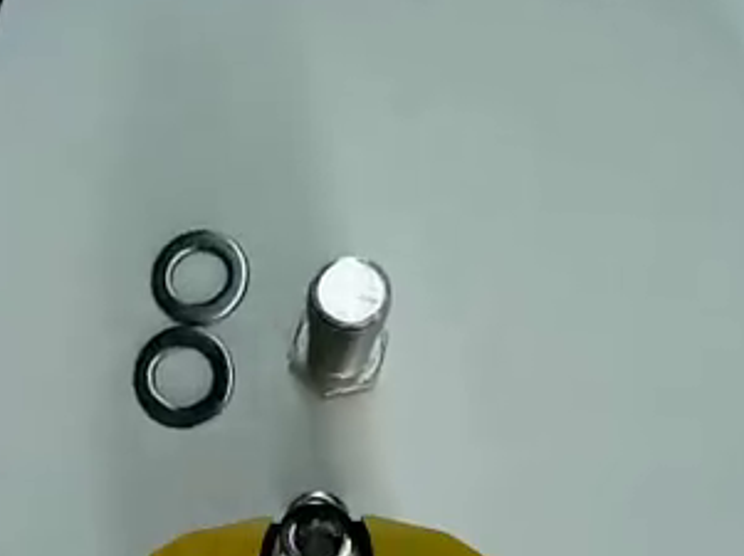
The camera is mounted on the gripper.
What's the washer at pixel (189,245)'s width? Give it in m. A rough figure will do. 0.04 m
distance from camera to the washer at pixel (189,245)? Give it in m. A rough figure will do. 0.19 m
